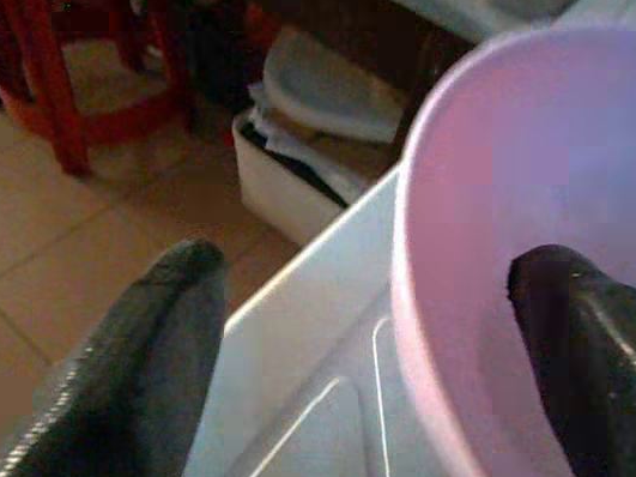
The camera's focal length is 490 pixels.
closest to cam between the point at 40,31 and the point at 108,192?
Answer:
That's the point at 40,31.
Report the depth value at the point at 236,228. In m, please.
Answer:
0.997 m.
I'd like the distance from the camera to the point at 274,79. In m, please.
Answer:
About 0.866 m from the camera.
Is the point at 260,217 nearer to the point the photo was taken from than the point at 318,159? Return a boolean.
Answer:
False
